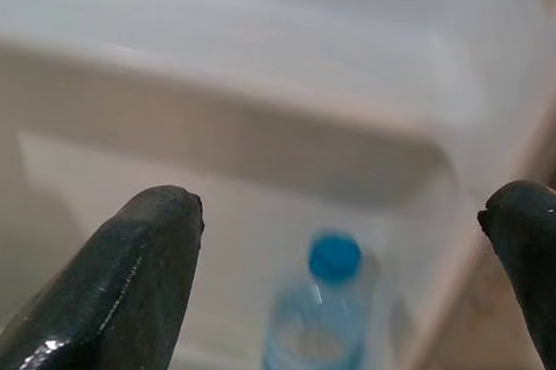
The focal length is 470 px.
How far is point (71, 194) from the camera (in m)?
0.33
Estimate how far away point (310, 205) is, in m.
0.31
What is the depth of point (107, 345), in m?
0.06
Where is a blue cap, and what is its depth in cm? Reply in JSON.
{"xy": [335, 257], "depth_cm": 30.3}
